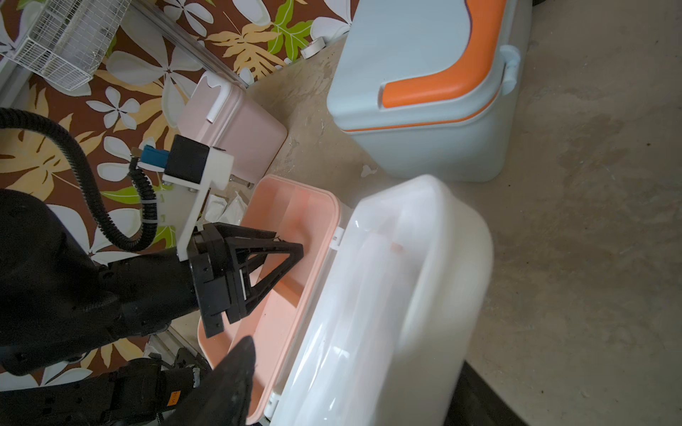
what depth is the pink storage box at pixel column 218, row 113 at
Roughly 0.455 m.
